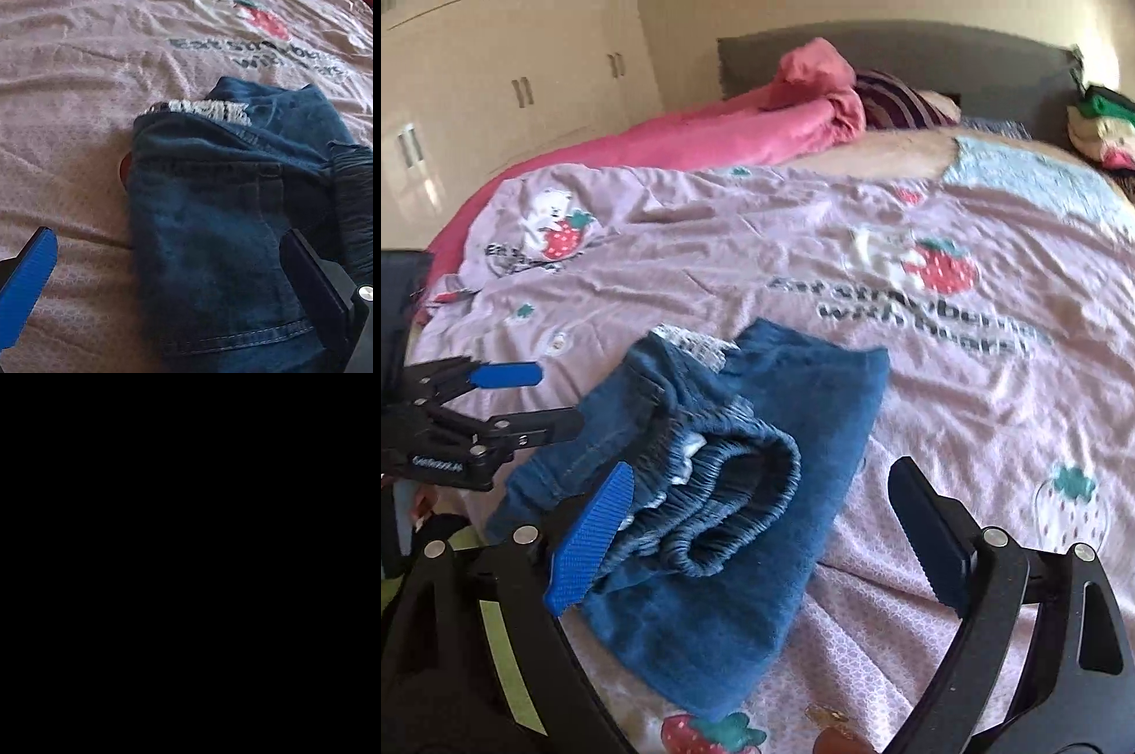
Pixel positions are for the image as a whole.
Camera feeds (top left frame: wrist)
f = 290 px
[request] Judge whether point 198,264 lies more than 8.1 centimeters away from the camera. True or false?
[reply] True.
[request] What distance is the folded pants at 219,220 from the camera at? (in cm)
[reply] 14.0
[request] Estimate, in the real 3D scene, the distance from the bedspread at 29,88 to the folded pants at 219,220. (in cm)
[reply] 17.8
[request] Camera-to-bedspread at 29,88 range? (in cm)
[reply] 19.8
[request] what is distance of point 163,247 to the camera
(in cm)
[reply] 13.0
